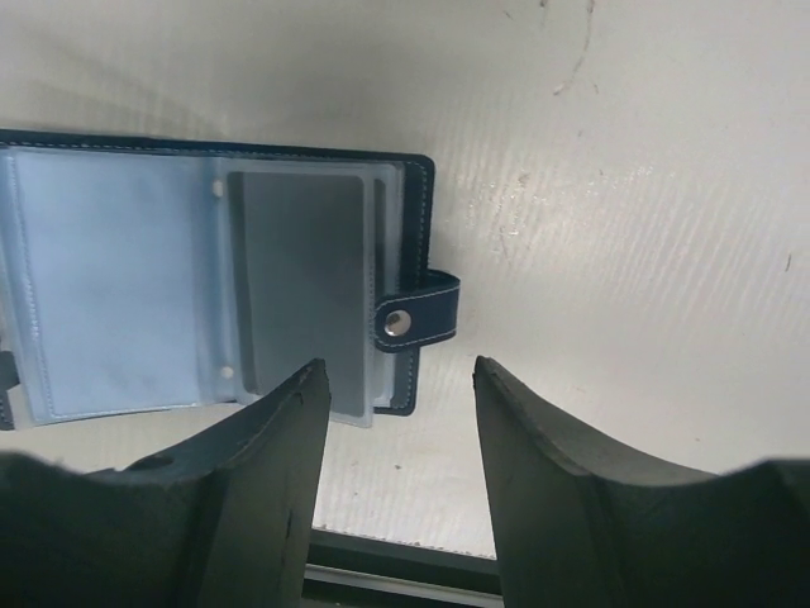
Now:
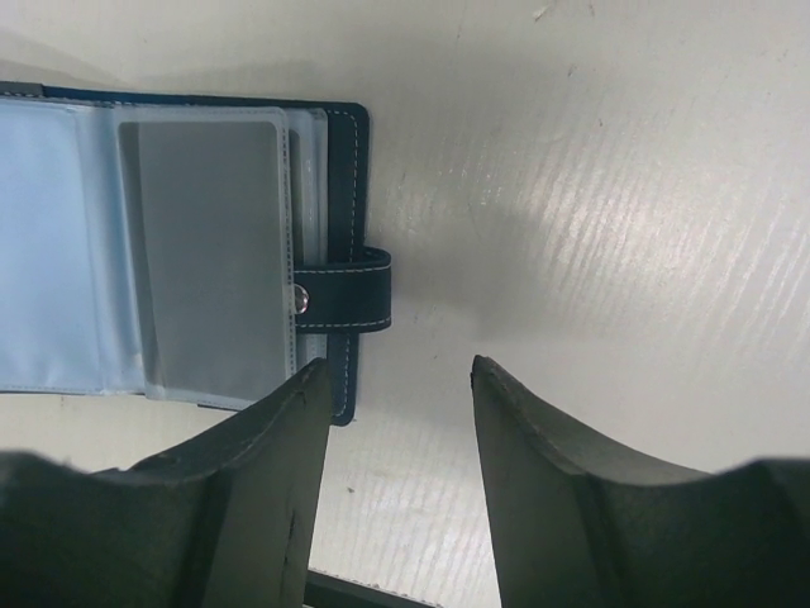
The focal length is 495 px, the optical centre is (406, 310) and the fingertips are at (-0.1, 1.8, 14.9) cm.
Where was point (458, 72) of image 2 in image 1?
[498, 132]
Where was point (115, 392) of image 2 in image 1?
[207, 402]
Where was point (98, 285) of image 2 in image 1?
[199, 311]
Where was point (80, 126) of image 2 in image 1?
[190, 174]
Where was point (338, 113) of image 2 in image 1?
[410, 163]
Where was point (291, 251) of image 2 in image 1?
[373, 280]
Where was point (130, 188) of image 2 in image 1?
[234, 227]
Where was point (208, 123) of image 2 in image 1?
[307, 175]
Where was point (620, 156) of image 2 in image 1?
[615, 197]
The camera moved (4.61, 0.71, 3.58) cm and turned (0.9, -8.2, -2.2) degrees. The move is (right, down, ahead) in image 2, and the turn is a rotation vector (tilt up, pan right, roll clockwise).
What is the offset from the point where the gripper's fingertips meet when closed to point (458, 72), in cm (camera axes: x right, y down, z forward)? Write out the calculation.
Match in image 1: (498, 132)
Lens distortion: small
Corrected for the turn = (498, 132) rotated by (-0.9, 8.2, 2.2) degrees = (580, 139)
Shift in x = 580 - 458 = 122 px
Pixels from centre = 580 - 406 = 174 px
Depth = (focal length * move right - pixels from centre * move ahead) / shift = (495 * 4.61 - 174 * 3.58) / 122 = (2281.95 - 622.92) / 122 = 1659.03 / 122 = 13.6 cm
Right of the camera = (x - centre x) * depth / focal length = (458 - 406) * 13.6 / 495 = 1.4 cm
Down from the camera = (y - centre y) * depth / focal length = (72 - 310) * 13.6 / 495 = -6.5 cm
Offset = (right, down, depth) - fingertips = (1.4, -6.5, 13.6) - (-0.1, 1.8, 14.9) = (1.5, -8.3, -1.3) cm
If I closed now, would that point be between the fingertips? no
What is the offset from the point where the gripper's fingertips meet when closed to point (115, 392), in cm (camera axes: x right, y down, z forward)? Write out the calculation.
Match in image 1: (207, 402)
Lens distortion: small
Corrected for the turn = (207, 402) rotated by (-0.9, 8.2, 2.2) degrees = (282, 400)
Shift in x = 282 - 115 = 167 px
Pixels from centre = 282 - 406 = -124 px
Depth = (focal length * move right - pixels from centre * move ahead) / shift = (495 * 4.61 - (-124) * 3.58) / 167 = (2281.95 - (-443.92)) / 167 = 2725.87 / 167 = 16.3 cm
Right of the camera = (x - centre x) * depth / focal length = (115 - 406) * 16.3 / 495 = -9.6 cm
Down from the camera = (y - centre y) * depth / focal length = (392 - 310) * 16.3 / 495 = 2.7 cm
Offset = (right, down, depth) - fingertips = (-9.6, 2.7, 16.3) - (-0.1, 1.8, 14.9) = (-9.5, 0.9, 1.4) cm
If I closed now, would that point be between the fingertips? no
